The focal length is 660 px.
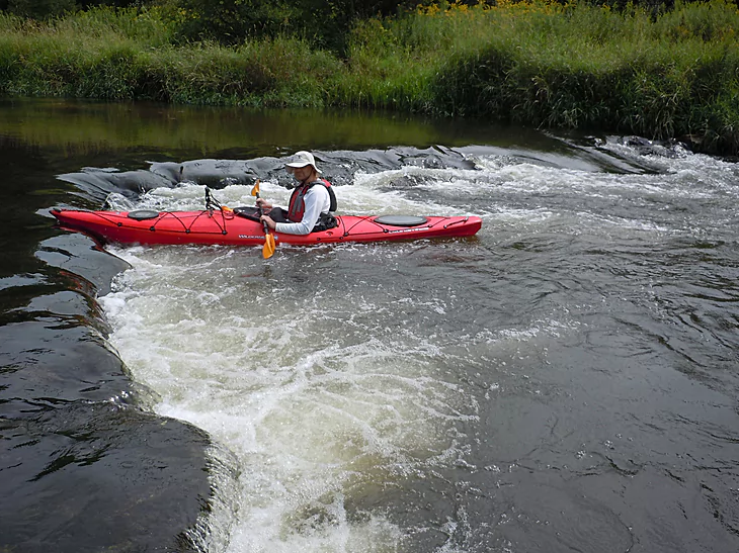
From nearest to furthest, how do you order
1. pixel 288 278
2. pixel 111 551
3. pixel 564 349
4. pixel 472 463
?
1. pixel 111 551
2. pixel 472 463
3. pixel 564 349
4. pixel 288 278

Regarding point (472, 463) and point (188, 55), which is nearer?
point (472, 463)

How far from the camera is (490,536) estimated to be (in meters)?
2.37

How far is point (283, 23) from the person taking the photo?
13.4 m

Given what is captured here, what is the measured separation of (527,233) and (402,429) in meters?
3.19

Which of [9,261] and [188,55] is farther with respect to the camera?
[188,55]

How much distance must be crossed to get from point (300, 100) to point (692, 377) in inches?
373

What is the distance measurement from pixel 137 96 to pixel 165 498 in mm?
10967

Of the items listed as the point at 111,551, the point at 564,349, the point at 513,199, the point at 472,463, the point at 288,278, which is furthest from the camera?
the point at 513,199

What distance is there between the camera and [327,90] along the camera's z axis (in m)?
11.8

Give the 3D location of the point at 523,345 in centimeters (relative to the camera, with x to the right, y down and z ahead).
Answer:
(86, 38, 374)

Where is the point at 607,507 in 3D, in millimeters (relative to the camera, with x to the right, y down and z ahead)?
(897, 869, 2542)

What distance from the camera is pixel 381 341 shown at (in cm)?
375

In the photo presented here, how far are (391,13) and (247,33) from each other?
312cm

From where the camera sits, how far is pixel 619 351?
3712 millimetres

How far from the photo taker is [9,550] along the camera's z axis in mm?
1989

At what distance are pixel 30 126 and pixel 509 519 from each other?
847 centimetres

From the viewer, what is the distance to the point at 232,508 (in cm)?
239

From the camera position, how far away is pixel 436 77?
35.8ft

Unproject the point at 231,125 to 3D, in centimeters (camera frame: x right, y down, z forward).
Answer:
(-207, -226, 983)

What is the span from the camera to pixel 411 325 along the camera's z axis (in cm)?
398

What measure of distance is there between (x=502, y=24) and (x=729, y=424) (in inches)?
412

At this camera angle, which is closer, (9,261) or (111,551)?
(111,551)
